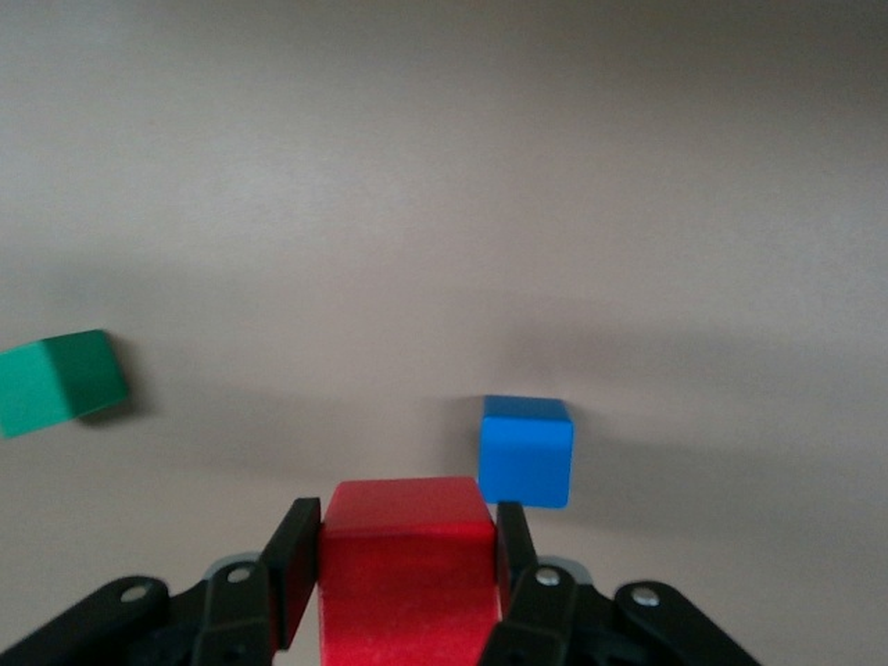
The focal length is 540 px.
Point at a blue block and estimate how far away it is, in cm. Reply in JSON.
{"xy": [527, 450], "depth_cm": 28.2}
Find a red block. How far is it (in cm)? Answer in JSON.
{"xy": [408, 561], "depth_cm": 14.9}
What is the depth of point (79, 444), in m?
0.357
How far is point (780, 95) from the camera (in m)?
0.293
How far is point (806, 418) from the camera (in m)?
0.313
